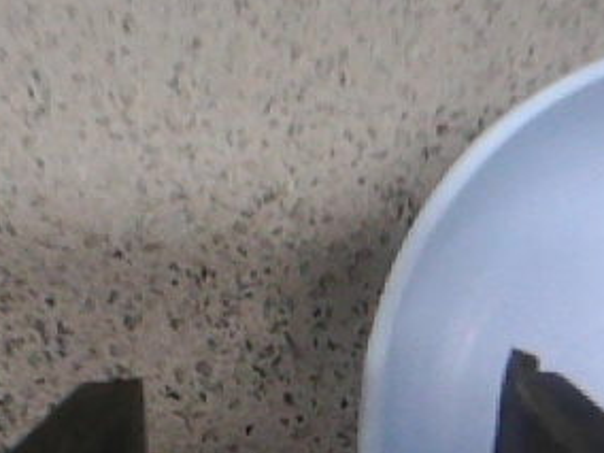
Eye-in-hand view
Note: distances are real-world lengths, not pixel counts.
**Question:** What is the distance between the point at x=602, y=145 and the point at x=173, y=92, measured point to point?
**Answer:** 3.5 inches

**Question:** Which sits closer to the camera, the point at x=32, y=64 or the point at x=58, y=420, in this frame?
**Answer:** the point at x=58, y=420

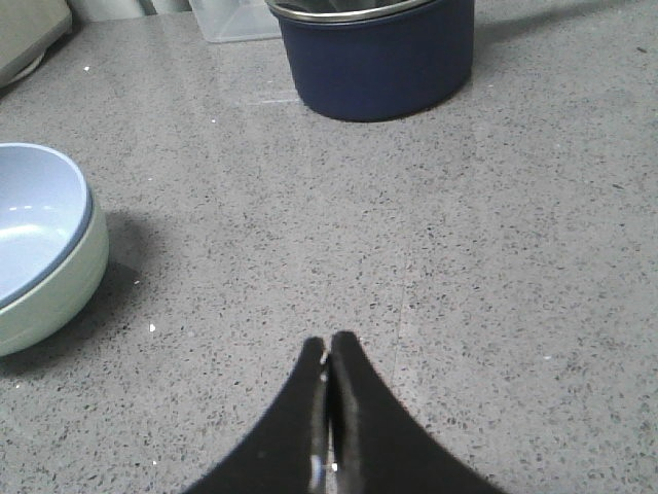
**Question:** What is the distance between the point at x=162, y=308 and the point at x=466, y=388, measured point to point?
**Answer:** 7.2 inches

**Question:** Which sits closer to the camera, the point at x=71, y=274 or the point at x=25, y=134, in this frame?
**Answer:** the point at x=71, y=274

